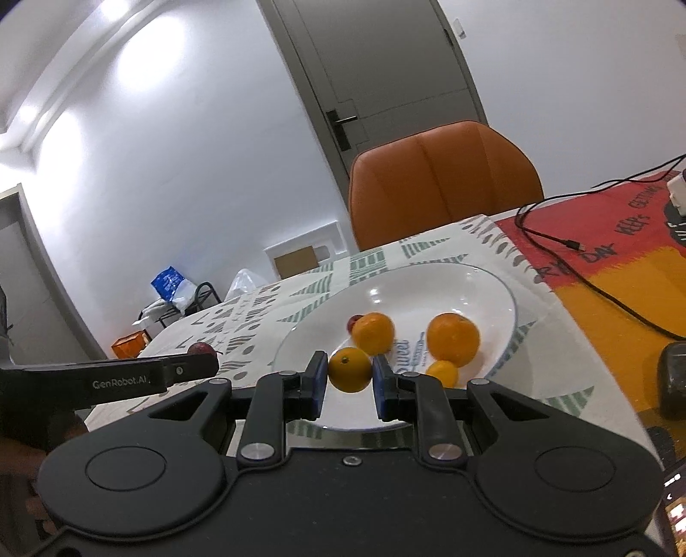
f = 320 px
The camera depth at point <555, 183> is 1049 mm.
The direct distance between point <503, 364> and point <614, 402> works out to 94 mm.
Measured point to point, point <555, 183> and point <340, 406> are 1255 mm apart.
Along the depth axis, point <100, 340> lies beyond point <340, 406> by 1924 mm.
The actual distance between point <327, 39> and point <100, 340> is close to 2890 mm.
